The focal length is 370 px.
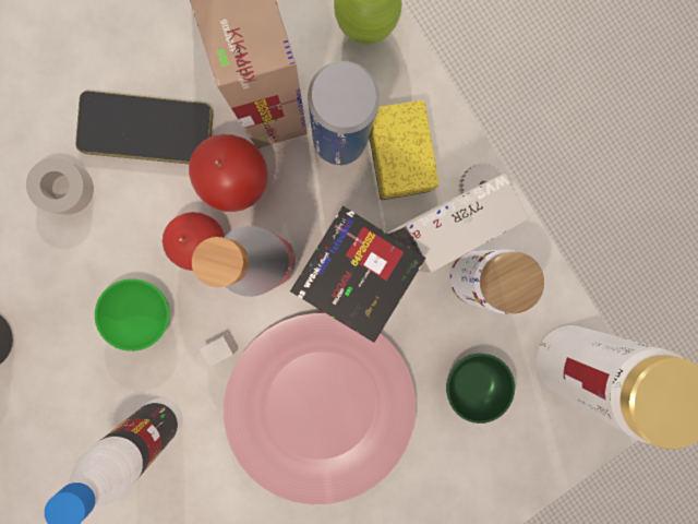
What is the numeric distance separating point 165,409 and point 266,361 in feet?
0.41

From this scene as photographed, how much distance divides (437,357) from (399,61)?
1.221 feet

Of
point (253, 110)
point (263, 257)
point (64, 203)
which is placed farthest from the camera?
point (64, 203)

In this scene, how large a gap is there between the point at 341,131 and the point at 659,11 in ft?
6.16

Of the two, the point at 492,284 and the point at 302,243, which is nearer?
the point at 492,284

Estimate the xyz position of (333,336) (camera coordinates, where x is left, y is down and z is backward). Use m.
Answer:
(0.019, 0.090, -0.444)

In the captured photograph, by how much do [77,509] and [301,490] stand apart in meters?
0.23

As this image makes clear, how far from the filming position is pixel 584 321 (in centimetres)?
47.3

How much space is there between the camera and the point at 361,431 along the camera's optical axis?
453 millimetres

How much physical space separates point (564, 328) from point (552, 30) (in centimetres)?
147.5

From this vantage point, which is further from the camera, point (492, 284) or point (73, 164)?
point (73, 164)

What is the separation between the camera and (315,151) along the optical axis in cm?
45.1

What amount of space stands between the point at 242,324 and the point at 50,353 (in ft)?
0.74

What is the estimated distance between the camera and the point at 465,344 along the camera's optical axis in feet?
1.52

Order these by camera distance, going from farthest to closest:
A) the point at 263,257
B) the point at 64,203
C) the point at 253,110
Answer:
the point at 64,203
the point at 253,110
the point at 263,257

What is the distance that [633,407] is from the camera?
32.3 centimetres

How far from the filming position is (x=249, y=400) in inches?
17.26

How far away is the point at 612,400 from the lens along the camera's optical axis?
34.1 centimetres

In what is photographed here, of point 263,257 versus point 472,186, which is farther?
point 472,186

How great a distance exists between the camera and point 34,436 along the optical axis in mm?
434

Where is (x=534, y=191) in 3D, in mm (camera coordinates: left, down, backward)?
(-723, -273, -1427)

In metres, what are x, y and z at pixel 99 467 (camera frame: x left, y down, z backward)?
(0.211, 0.174, -0.311)

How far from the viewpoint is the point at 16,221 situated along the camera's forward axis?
0.43 meters
